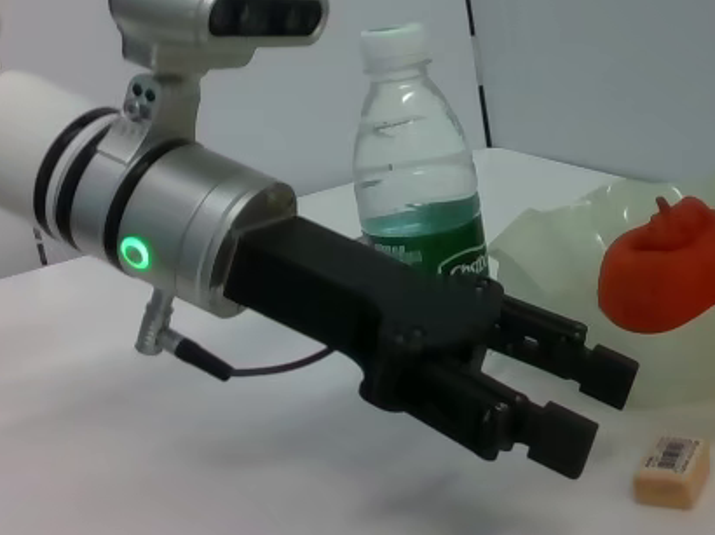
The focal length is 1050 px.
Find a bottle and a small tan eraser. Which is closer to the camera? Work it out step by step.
Bottle: at (414, 169), depth ~ 49.4 cm
Small tan eraser: at (670, 478), depth ~ 39.4 cm
Compare the depths: 39.4 < 49.4
Closer: small tan eraser
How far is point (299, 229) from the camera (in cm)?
40.3
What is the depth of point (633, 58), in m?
0.806
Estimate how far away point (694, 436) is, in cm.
44.6
